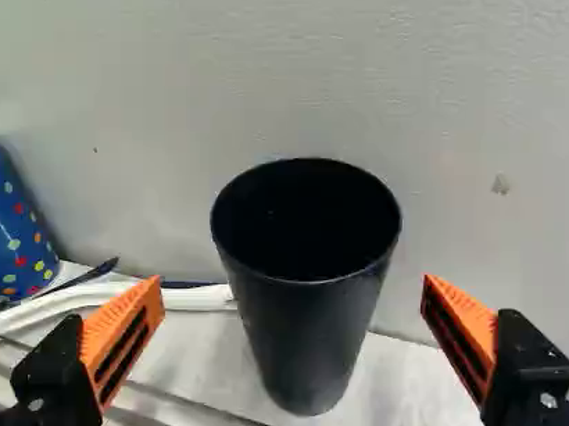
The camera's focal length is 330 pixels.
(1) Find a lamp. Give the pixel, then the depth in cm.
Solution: not in this picture
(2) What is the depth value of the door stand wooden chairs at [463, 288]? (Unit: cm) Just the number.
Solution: not in frame
